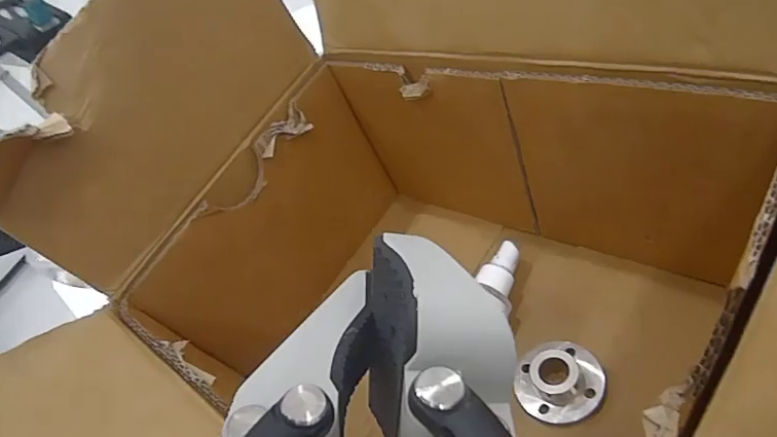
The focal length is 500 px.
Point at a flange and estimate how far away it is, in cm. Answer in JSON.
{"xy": [560, 381], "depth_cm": 32.2}
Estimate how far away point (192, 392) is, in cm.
22.1
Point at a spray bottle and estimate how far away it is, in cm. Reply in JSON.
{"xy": [500, 261], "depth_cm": 36.2}
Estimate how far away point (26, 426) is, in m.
0.21
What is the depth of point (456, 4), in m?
0.28
